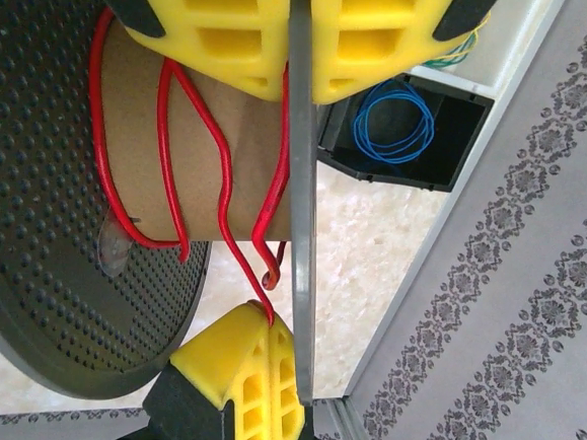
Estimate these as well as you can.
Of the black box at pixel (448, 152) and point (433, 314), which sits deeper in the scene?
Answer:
point (433, 314)
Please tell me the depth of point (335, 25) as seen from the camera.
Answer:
2.4 inches
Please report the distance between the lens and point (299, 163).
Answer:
2.4 inches
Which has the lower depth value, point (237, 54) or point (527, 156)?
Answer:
point (237, 54)
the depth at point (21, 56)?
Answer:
3.4 inches
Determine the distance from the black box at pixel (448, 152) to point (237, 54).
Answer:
18.7 inches
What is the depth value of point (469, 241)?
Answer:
24.2 inches
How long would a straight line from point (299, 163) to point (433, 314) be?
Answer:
26.3 inches
